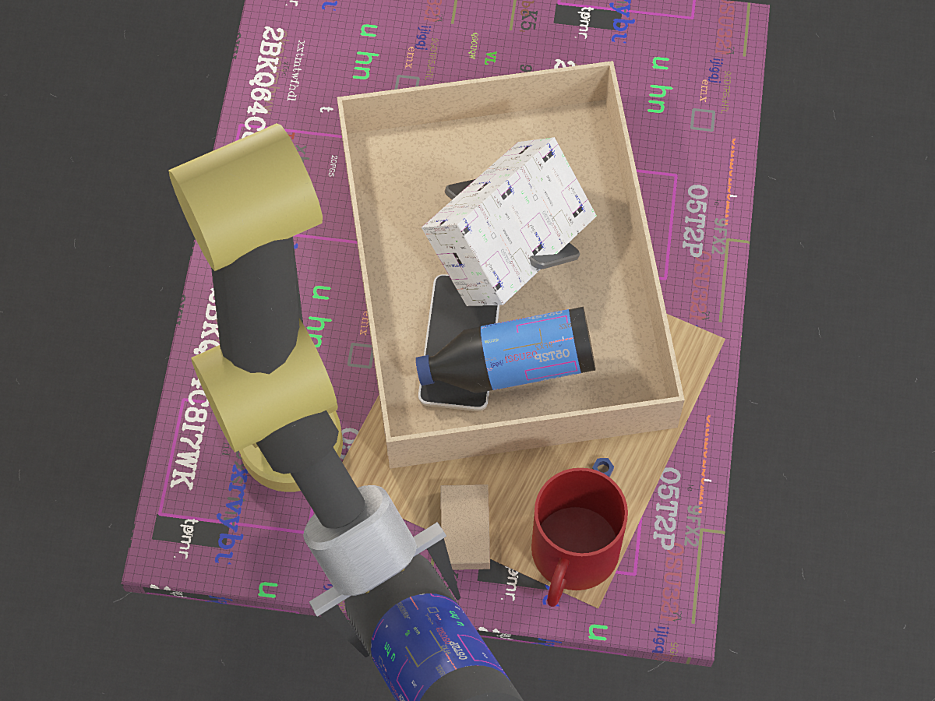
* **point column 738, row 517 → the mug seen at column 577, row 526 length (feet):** 2.3
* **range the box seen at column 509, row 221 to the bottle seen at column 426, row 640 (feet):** 1.8
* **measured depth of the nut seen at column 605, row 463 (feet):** 6.6
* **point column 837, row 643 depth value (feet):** 8.5
